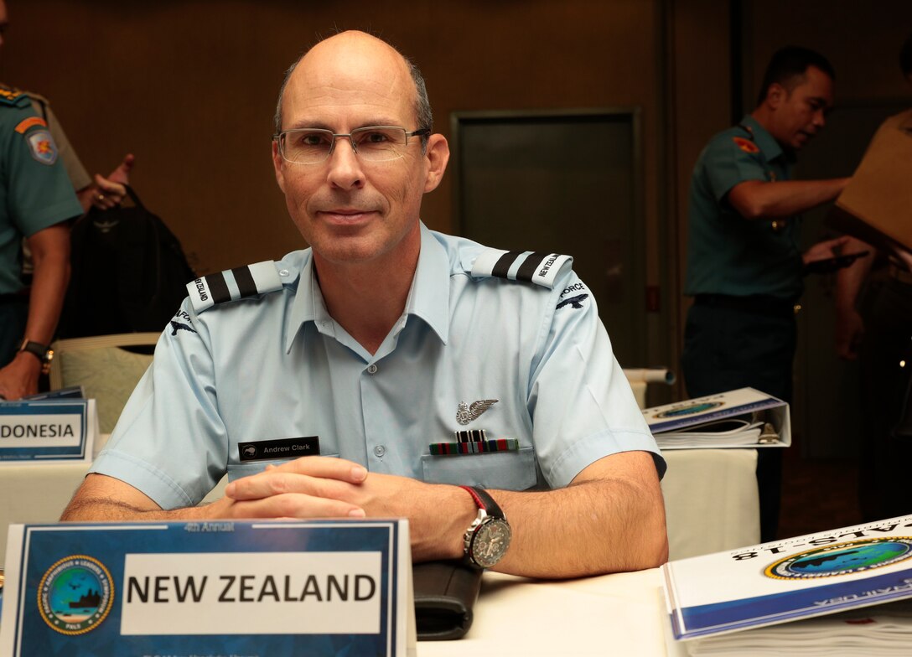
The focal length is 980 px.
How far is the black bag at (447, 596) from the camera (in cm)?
81.5
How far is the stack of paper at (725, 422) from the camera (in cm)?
181.4
